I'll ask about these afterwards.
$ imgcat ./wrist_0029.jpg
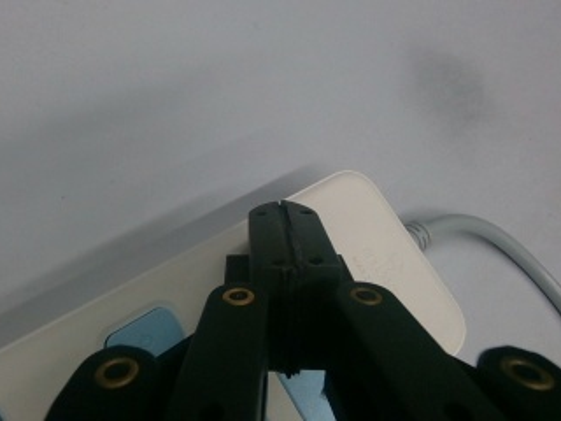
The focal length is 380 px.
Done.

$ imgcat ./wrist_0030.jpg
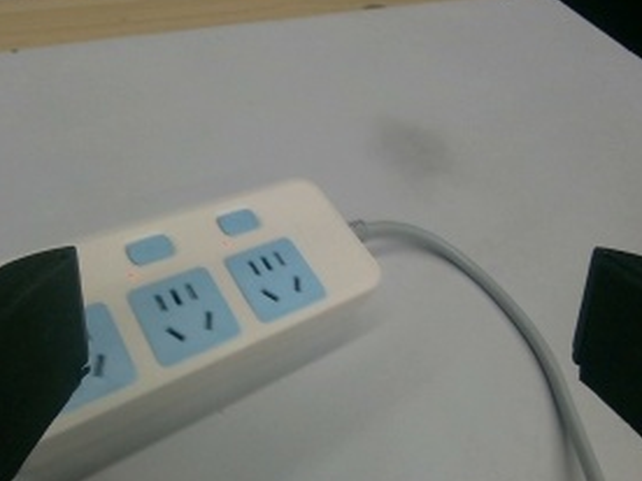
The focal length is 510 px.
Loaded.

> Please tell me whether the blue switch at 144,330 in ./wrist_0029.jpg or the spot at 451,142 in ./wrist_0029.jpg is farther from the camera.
spot at 451,142 in ./wrist_0029.jpg
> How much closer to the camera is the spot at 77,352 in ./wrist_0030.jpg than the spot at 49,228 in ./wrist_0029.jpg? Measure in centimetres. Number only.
3.9
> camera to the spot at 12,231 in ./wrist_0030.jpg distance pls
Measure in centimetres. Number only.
22.2
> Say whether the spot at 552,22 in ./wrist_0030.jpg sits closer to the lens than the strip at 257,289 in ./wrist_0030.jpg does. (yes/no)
no
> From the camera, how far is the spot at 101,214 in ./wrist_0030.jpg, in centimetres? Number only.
24.1
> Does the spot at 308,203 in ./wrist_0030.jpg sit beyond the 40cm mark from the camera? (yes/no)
no
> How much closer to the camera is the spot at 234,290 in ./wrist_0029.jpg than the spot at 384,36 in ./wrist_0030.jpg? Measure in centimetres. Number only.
36.2
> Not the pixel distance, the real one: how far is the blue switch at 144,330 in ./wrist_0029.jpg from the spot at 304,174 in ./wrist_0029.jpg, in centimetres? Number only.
9.7
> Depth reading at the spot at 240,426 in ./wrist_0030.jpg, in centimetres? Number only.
20.3
